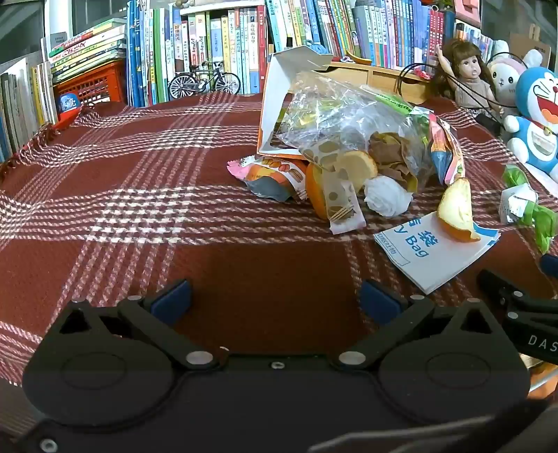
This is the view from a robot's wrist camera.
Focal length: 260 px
The difference in camera distance, the plaid counter seen at <140, 195> minus the surface at <87, 386>, is 185 mm.
Between the surface at <190, 15> and the surface at <400, 85>, the nearer to the camera turns out to be the surface at <190, 15>.
In this image, the depth of the surface at <252, 213> is roughly 202 mm.
Along the camera's viewing axis, the surface at <297, 212> is 203 mm out.
Between the surface at <204, 202> and the surface at <407, 77>, the object deeper in the scene is the surface at <407, 77>.
